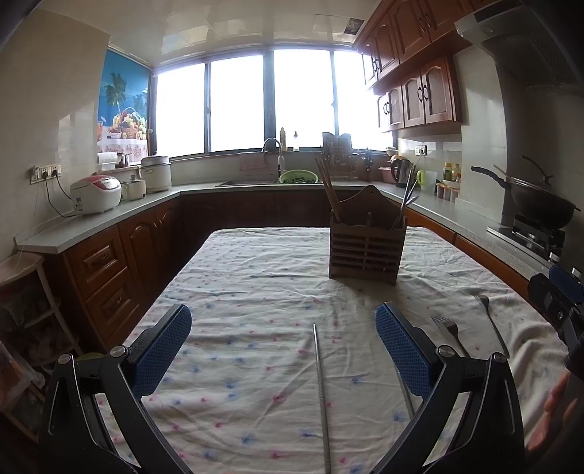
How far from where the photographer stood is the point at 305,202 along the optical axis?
1.569 metres

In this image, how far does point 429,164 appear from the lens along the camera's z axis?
149.8cm

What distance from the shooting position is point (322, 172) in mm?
385

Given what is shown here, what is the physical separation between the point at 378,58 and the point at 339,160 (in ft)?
3.333

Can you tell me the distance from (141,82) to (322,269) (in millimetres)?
2662

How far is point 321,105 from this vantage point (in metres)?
1.999

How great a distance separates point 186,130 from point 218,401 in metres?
2.549

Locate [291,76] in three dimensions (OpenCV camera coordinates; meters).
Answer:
(0.106, -1.701, 1.905)

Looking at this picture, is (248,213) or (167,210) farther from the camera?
(248,213)

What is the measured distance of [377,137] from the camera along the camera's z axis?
2.053 metres

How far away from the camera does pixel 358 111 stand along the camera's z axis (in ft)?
6.537

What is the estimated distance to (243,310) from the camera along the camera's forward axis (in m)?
0.360

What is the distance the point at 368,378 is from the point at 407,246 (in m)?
0.478

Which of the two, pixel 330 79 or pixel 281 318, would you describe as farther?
pixel 330 79

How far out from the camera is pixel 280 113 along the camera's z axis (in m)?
2.050

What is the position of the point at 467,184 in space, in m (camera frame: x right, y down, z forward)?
(0.971, -0.285, 0.849)

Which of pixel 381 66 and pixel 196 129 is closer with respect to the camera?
pixel 381 66

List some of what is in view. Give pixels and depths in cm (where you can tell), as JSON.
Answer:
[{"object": "kettle", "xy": [400, 171], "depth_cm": 151.1}, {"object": "wooden utensil holder", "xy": [367, 248], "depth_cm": 41.0}, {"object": "stove", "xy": [528, 240]}, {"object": "shelf", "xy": [22, 292]}, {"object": "cloth-covered table", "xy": [256, 292], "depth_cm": 41.0}, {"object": "sink", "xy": [256, 182]}]
